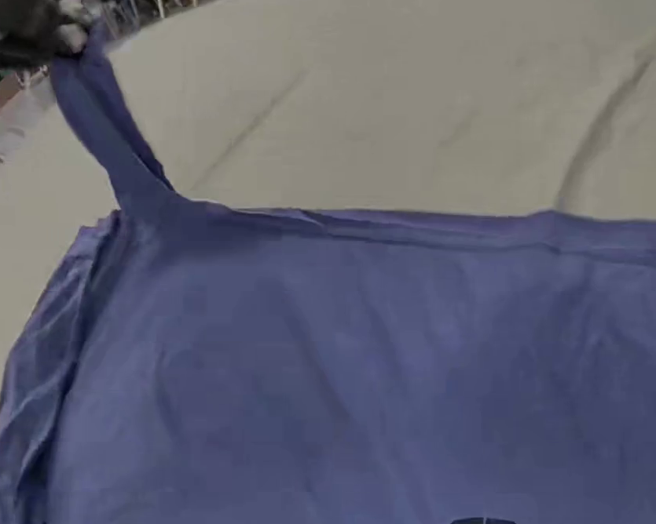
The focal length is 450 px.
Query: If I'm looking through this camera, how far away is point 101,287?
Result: 41.0 cm
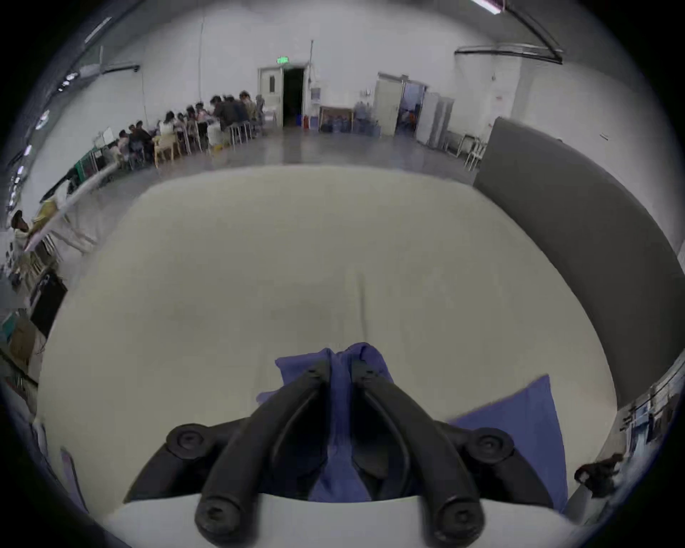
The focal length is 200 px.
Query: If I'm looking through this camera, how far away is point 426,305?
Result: 38.6 cm
